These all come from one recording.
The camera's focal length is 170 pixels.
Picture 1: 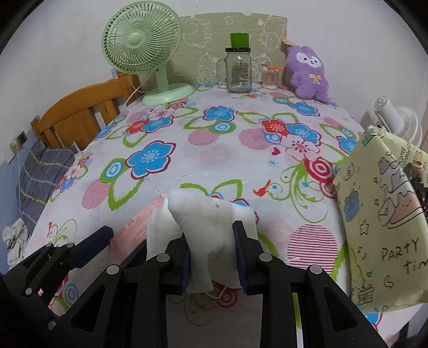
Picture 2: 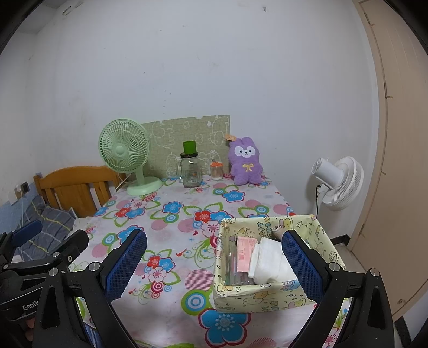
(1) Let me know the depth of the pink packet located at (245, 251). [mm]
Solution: 264
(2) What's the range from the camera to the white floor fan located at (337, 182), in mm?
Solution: 641
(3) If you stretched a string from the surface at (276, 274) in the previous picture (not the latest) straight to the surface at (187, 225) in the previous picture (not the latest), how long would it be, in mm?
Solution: 58
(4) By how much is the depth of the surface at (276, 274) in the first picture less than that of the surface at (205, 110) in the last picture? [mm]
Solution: 665
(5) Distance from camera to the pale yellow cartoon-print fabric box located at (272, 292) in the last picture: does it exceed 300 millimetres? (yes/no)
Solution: no
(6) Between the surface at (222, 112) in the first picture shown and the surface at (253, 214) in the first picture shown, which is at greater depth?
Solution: surface at (222, 112) in the first picture shown
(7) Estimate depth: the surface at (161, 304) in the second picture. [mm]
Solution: 222
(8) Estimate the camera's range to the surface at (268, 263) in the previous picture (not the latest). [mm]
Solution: 71
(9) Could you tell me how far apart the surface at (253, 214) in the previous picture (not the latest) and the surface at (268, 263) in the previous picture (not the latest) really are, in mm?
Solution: 62
